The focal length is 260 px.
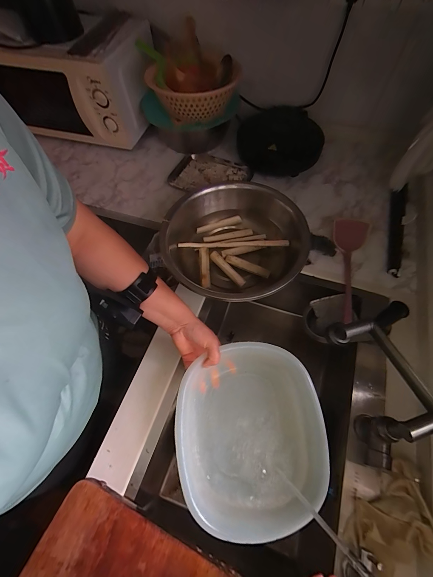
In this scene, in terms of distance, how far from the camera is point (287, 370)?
1.698ft

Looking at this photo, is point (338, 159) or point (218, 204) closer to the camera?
point (218, 204)

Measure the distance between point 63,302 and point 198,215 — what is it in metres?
0.503

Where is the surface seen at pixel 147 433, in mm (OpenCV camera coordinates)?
(-139, 294, 524)

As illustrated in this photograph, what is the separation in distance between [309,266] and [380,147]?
1.729ft

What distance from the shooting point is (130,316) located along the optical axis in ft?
1.369

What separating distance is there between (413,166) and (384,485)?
0.758 m

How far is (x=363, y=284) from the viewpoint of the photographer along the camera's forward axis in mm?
643

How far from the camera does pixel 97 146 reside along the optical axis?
0.927m

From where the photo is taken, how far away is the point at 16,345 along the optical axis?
21.0 cm

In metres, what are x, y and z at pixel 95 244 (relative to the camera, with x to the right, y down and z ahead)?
(-0.186, -0.068, 0.400)

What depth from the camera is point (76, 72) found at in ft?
2.359

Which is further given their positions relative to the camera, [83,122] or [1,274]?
[83,122]

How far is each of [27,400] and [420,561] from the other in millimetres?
604

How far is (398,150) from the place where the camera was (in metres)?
0.816

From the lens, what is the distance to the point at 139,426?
1.735 feet

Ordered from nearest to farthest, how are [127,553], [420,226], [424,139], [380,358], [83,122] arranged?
[127,553]
[424,139]
[420,226]
[83,122]
[380,358]

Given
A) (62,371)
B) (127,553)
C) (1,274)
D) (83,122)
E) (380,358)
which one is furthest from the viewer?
(380,358)

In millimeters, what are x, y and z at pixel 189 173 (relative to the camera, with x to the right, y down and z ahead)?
(-90, -383, 858)

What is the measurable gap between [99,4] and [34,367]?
117.2 cm

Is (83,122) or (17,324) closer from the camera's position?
(17,324)

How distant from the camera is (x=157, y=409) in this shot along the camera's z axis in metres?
0.546

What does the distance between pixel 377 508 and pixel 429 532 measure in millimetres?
69
